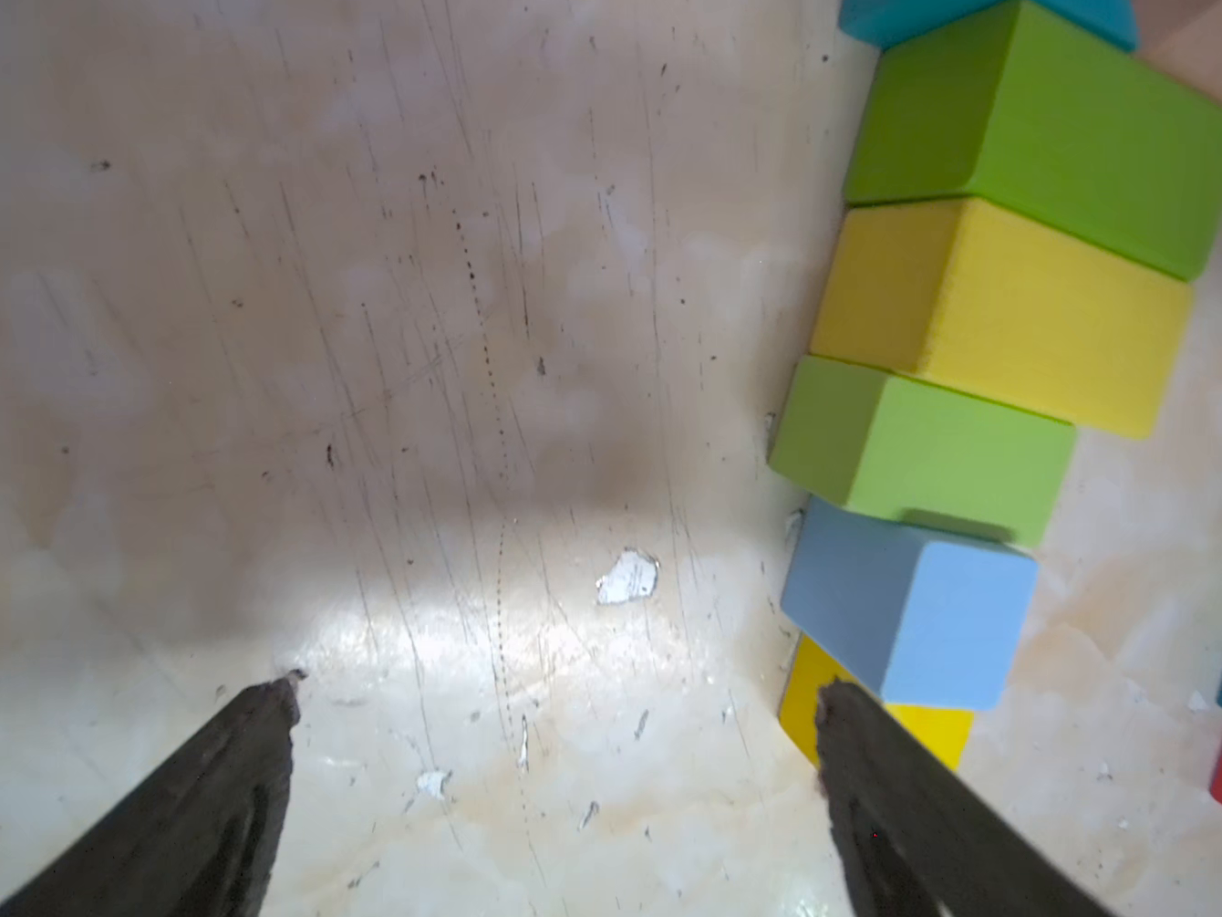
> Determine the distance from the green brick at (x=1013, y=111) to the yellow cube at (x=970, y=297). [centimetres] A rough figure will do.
3cm.
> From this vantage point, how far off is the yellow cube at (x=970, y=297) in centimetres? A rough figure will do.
10cm.
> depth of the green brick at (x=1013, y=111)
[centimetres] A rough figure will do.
10cm.
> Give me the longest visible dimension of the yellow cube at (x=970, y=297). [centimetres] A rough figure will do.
7cm.
